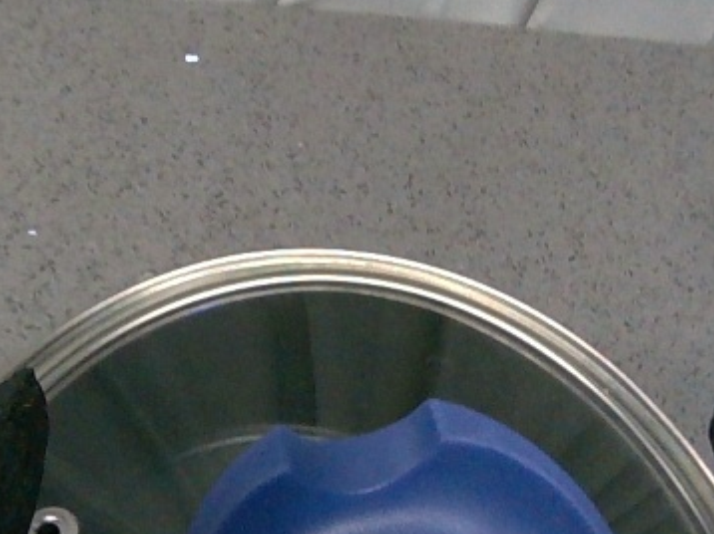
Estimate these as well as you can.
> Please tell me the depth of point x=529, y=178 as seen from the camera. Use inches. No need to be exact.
13in
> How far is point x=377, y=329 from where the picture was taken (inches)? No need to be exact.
7in
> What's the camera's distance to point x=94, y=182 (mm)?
291mm
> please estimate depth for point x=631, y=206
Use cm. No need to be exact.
34cm
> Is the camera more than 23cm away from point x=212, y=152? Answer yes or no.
Yes
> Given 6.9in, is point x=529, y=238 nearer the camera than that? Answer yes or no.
No
